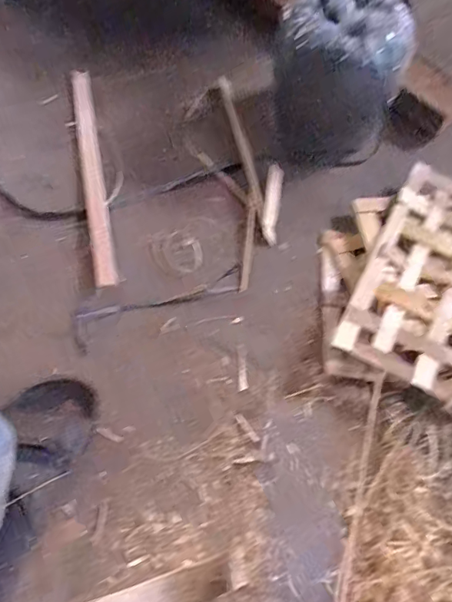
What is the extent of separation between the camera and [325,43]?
2.101ft

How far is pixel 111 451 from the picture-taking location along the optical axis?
562mm

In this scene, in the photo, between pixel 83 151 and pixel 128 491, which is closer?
pixel 128 491

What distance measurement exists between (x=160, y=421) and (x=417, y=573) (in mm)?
318

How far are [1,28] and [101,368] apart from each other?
858mm

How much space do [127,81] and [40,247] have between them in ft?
1.105

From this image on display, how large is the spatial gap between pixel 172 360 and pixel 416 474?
0.312 m

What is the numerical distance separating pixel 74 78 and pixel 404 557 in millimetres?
804

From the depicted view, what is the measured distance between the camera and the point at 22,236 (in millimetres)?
693

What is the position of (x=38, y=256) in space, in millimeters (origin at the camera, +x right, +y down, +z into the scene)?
(-251, -59, 673)

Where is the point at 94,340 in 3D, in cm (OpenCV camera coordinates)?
(-16.1, 4.9, 61.4)

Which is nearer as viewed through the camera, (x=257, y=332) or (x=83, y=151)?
(x=257, y=332)

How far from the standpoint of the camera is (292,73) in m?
0.670

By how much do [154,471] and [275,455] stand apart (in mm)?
138

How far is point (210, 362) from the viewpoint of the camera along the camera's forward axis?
2.022ft

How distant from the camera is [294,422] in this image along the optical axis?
0.589 meters

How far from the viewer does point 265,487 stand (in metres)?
0.557

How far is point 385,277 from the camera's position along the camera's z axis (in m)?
0.638

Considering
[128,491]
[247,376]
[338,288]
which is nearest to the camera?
[128,491]

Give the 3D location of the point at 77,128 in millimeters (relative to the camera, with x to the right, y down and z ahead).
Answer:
(-227, -264, 764)

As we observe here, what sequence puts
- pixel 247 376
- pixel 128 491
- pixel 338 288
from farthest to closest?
pixel 338 288 → pixel 247 376 → pixel 128 491

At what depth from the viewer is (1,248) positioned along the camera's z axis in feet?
2.239

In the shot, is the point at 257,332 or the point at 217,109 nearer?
the point at 257,332
